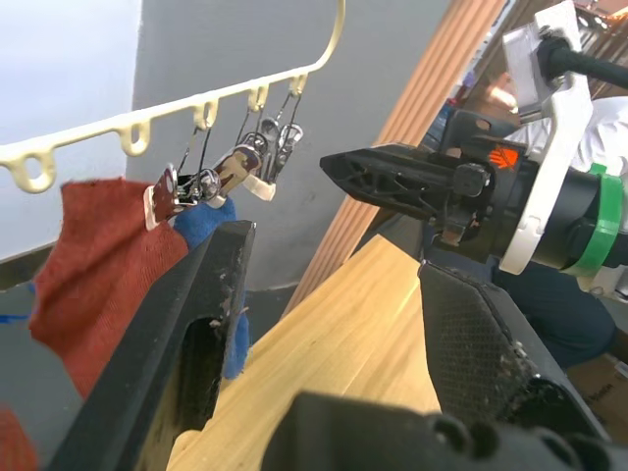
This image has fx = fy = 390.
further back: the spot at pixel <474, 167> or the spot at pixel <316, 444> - The spot at pixel <474, 167>.
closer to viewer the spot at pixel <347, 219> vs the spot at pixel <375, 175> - The spot at pixel <375, 175>.
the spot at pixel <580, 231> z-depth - 16.2 cm.
